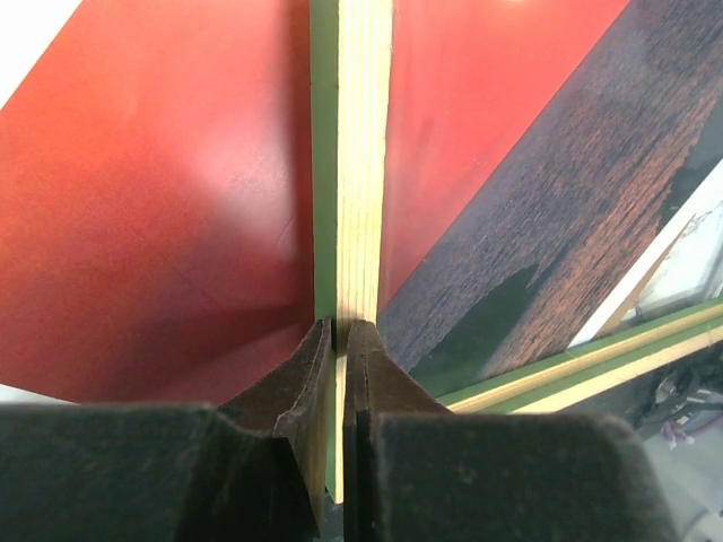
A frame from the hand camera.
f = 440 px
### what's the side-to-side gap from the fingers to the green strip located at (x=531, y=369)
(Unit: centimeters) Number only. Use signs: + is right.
10.0

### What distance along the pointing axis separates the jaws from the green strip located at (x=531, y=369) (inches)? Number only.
1.5

